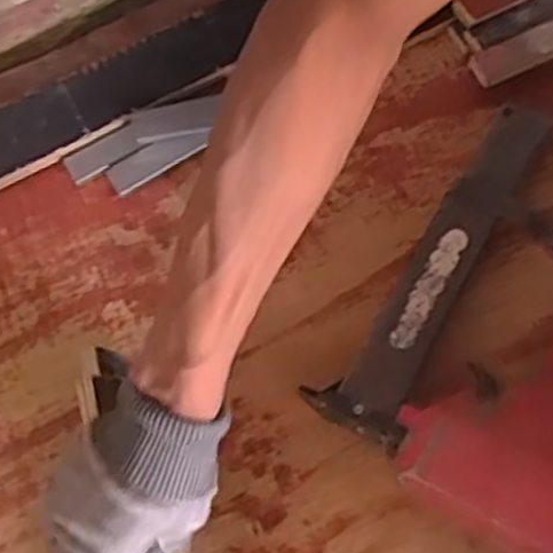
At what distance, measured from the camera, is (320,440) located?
0.62 metres

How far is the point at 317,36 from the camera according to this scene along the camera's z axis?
392 millimetres

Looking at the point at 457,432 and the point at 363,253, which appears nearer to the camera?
the point at 457,432

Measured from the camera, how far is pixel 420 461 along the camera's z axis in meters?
0.55

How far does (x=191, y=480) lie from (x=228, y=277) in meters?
0.13

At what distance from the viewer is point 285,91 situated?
408mm

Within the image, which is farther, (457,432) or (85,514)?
(457,432)

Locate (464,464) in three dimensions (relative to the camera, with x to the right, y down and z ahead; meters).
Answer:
(0.126, 0.126, 0.548)

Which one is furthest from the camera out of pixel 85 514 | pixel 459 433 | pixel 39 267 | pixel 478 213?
pixel 39 267

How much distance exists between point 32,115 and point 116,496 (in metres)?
0.40

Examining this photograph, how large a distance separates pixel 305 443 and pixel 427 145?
28.4 cm

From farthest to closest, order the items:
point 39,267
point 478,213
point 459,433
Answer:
point 39,267
point 478,213
point 459,433

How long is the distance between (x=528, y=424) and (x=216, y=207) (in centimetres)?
27.4

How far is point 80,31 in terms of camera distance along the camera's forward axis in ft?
2.75

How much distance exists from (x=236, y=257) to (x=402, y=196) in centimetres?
28.5

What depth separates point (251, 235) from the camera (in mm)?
451

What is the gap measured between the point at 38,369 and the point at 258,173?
1.055 ft

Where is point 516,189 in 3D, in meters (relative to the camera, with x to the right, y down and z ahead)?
(0.191, -0.069, 0.640)

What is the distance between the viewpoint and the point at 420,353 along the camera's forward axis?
601 mm

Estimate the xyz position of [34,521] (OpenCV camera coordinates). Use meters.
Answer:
(-0.178, 0.180, 0.617)

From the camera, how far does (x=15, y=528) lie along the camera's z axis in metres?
0.61

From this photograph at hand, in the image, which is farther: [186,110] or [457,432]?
[186,110]

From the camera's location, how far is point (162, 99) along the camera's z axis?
2.430 feet
